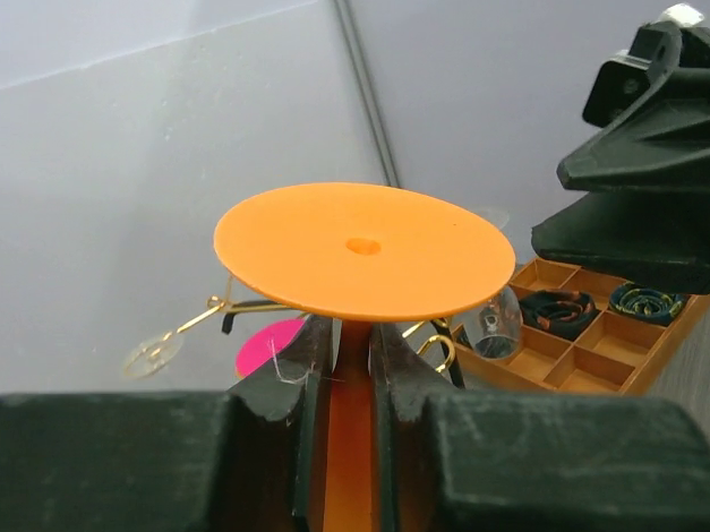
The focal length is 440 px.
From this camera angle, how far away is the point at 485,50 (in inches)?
30.23

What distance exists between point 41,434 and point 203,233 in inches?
29.71

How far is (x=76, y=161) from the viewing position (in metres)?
0.600

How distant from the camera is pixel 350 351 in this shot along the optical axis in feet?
0.384

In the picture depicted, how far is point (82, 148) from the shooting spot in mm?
602

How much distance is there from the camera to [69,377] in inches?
24.43

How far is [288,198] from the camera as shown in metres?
0.128

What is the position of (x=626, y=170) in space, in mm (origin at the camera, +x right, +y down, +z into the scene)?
(95, -33, 154)

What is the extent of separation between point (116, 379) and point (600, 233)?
2.277 feet

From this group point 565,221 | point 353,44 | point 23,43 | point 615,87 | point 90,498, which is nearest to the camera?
point 90,498

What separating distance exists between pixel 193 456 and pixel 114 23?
75.0 cm

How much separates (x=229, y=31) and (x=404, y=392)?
807mm

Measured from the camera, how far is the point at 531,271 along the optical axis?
0.805 meters

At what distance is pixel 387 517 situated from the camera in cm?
7.0

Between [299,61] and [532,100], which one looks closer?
[532,100]

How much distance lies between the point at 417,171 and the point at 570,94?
36.2 centimetres

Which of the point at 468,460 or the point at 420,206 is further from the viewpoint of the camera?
the point at 420,206

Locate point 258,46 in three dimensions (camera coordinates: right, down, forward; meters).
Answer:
(-0.170, -0.387, 0.780)

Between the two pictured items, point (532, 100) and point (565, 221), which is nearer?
point (565, 221)

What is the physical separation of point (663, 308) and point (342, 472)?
26.49 inches

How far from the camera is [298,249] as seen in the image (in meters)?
0.107

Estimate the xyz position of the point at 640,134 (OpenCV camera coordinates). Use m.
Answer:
(0.108, -0.050, 0.167)

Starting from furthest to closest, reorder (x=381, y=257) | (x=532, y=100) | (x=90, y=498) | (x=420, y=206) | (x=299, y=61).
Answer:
(x=299, y=61) > (x=532, y=100) > (x=420, y=206) > (x=381, y=257) > (x=90, y=498)
